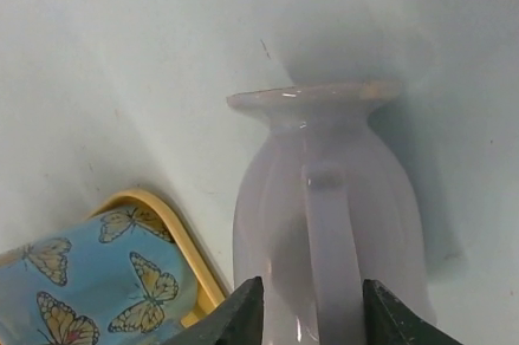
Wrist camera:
Say the depth of the mug at x=83, y=298.
22.6 centimetres.
What side-to-side motion aligns the claw with the handle?
Right by 0.8 centimetres.
Work out how far left or right the mug at x=83, y=298 is from the claw.
Left by 11.3 centimetres.
Estimate the camera's range to the handle.
13.1 centimetres.
